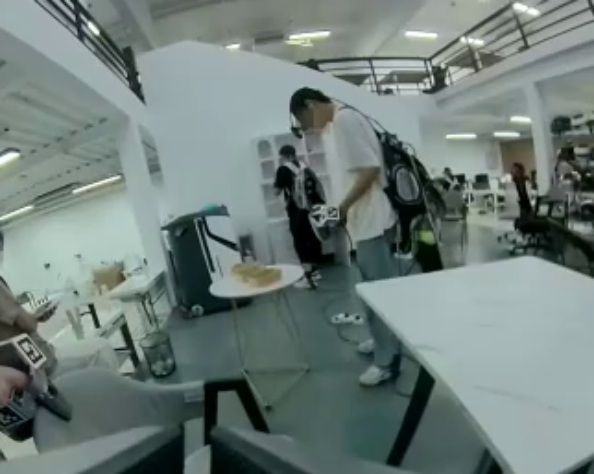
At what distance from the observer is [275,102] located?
394.7cm

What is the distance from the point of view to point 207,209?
273.0cm

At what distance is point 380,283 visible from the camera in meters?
0.89

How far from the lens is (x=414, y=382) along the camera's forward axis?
146.0cm

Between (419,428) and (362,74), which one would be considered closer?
(419,428)

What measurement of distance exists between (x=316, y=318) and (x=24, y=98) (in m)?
3.43

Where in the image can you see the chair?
[163,395]

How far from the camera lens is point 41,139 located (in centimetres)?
259.0

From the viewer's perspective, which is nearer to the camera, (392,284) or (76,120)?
(392,284)

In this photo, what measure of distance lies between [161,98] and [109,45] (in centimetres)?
106.0

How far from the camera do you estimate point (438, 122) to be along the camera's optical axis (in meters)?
6.21

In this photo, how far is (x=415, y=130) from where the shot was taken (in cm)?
463.8

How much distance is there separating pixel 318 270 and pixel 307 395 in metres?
2.48

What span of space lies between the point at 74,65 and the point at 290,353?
9.190 feet

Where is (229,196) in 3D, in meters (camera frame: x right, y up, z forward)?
(-0.909, 0.584, 3.835)

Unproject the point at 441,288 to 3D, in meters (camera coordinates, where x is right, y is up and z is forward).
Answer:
(0.411, -0.130, 0.784)

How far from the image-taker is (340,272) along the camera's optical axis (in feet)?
12.04

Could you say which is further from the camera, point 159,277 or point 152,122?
point 152,122
